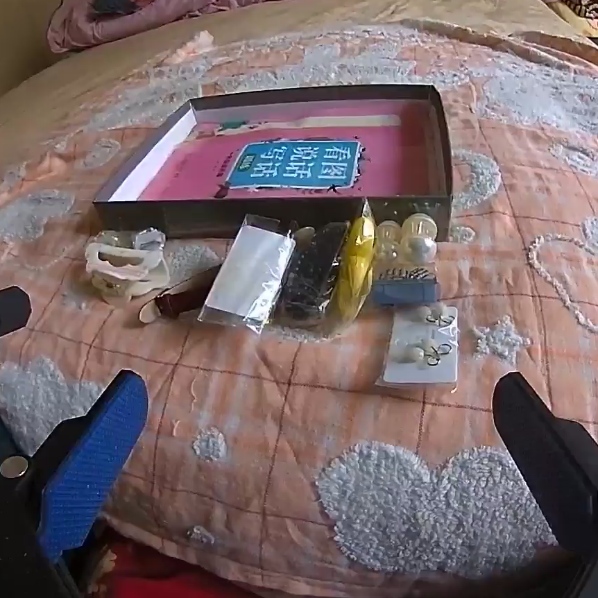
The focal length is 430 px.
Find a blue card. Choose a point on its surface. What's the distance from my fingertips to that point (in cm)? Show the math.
Where the fingertips would meet: pixel (324, 375), depth ≈ 12.9 cm
Blue card: pixel (268, 164), depth ≈ 40.7 cm
Forward = object depth - fingertip depth = 40.7 - 12.9 = 27.8 cm
Right of the fingertips ≈ -5.2 cm
Down from the fingertips ≈ -12.8 cm
Straight-line distance = √(forward² + right² + down²) = √(27.8² + (-5.2)² + (-12.8)²) = 31.0 cm
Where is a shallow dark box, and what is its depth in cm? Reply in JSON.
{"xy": [195, 217], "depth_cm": 32.8}
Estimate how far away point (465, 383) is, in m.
0.224
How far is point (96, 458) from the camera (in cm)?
8.2
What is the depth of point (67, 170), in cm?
50.6
